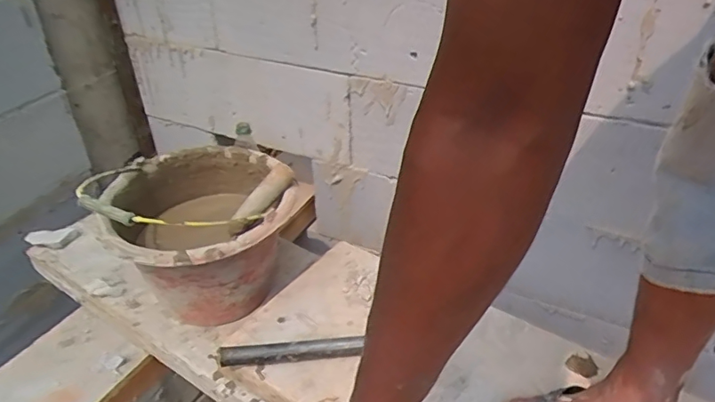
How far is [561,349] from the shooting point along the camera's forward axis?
741mm

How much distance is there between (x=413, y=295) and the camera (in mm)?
313

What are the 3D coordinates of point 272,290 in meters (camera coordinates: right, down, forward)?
(-0.146, 0.153, 0.886)

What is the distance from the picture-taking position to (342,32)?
932 millimetres

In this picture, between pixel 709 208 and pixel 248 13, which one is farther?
pixel 248 13

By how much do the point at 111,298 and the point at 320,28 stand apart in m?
0.61

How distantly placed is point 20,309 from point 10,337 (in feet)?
0.25

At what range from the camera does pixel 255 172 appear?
3.008 ft

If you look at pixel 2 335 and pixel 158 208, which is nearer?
pixel 158 208

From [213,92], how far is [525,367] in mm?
898

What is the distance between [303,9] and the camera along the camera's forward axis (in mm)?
944

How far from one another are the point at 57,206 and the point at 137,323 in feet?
1.60

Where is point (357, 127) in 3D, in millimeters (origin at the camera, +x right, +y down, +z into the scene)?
(1, -147, 1036)

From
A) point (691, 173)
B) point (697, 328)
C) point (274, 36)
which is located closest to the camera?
point (691, 173)

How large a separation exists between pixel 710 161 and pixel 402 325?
30.3 centimetres

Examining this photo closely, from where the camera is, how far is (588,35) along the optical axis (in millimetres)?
240

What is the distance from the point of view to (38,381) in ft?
2.66

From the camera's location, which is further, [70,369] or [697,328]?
[70,369]

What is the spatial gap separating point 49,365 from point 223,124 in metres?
0.62

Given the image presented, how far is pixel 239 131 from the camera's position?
1102 millimetres

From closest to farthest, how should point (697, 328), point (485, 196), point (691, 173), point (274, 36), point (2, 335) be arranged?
point (485, 196)
point (691, 173)
point (697, 328)
point (274, 36)
point (2, 335)

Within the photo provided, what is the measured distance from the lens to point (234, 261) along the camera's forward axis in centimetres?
74.4

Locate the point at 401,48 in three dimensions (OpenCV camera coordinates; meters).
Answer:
(0.076, -0.263, 0.891)
